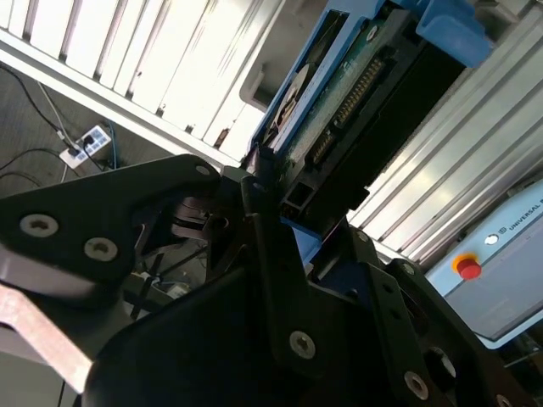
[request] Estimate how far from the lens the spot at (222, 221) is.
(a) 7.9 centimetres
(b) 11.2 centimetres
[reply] b
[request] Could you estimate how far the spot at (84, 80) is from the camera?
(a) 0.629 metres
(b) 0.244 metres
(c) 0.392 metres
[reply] c
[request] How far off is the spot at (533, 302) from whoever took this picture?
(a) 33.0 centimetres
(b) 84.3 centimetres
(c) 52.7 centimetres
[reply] c
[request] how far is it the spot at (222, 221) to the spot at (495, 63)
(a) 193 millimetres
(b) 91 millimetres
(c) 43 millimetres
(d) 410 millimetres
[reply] d
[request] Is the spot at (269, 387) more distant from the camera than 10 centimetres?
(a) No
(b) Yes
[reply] a
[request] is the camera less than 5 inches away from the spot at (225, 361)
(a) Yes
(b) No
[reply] a
